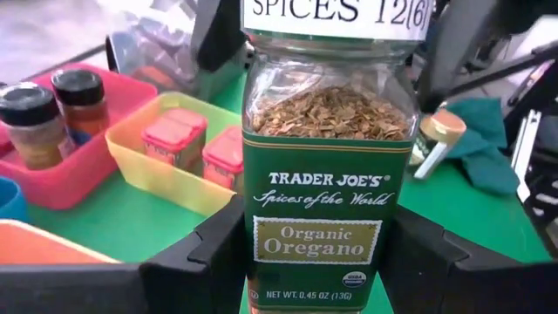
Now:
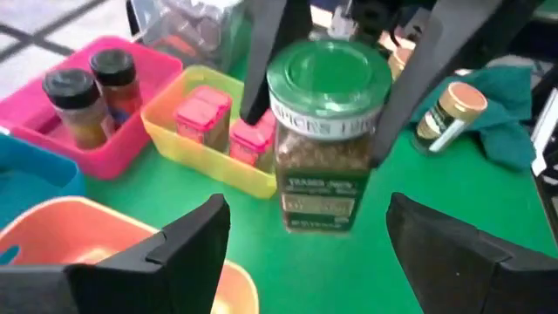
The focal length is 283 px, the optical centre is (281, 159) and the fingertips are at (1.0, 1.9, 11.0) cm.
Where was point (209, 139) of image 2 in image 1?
[181, 162]
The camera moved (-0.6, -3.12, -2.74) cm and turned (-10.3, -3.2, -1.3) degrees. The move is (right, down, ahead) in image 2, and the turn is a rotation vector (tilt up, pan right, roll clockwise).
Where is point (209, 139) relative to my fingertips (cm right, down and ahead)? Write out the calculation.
Same point in image 1: (181, 162)
Lens distortion: small
Corrected for the turn = (181, 162) rotated by (10.3, 3.2, 1.3) degrees = (198, 109)
Shift in y = 109 - 139 = -30 px
Pixels from centre = 109 - 159 = -50 px
Depth = (focal length * move down - pixels from centre * move ahead) / shift = (283 * (-3.12) - (-50) * (-2.74)) / (-30) = (-882.96 - 137) / (-30) = -1019.96 / (-30) = 34.0 cm
Right of the camera = (x - centre x) * depth / focal length = (209 - 281) * 34.0 / 283 = -8.7 cm
Down from the camera = (y - centre y) * depth / focal length = (139 - 159) * 34.0 / 283 = -2.4 cm
Offset = (right, down, depth) - fingertips = (-8.7, -2.4, 34.0) - (1.0, 1.9, 11.0) = (-9.7, -4.3, 23.0) cm
Would closing now pinch that exact spot? no
